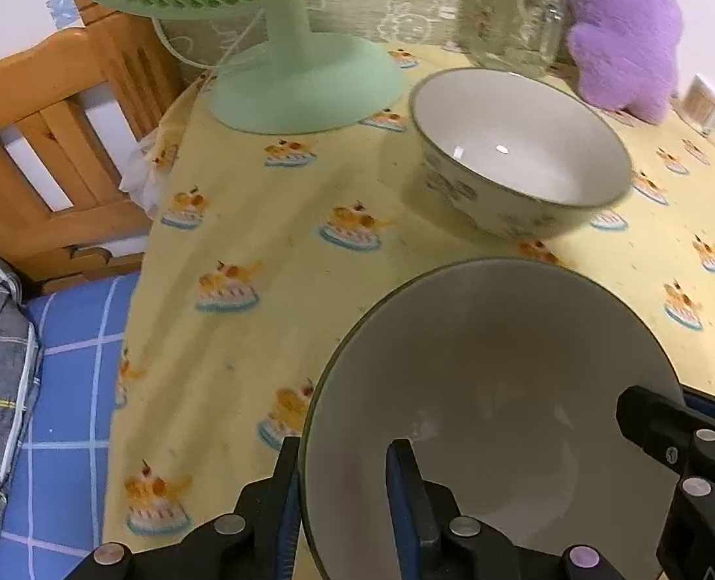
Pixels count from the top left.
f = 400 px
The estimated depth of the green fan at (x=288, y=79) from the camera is 30 centimetres.
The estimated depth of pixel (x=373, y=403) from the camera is 12 centimetres.
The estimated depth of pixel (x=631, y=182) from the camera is 17 centimetres.
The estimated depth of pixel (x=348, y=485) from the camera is 10 centimetres.
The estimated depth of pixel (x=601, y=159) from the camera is 20 centimetres.
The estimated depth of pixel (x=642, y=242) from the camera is 24 centimetres.
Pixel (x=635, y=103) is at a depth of 31 centimetres.
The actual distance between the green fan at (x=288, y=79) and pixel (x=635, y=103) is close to 35 centimetres.
